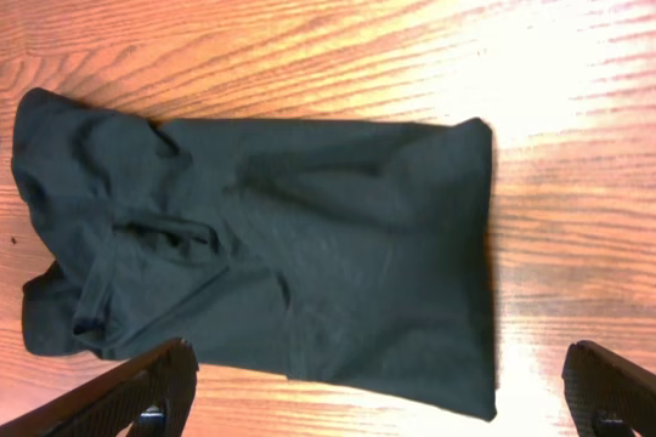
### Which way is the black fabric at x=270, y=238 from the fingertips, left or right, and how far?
left 83 millimetres

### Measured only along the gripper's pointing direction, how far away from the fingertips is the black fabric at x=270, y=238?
189 millimetres

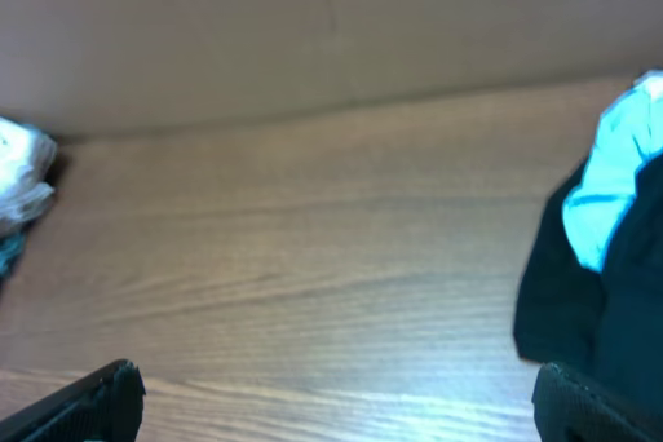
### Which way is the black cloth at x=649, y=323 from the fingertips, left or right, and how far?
right 245 millimetres

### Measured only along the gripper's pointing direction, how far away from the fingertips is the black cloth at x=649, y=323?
198 millimetres

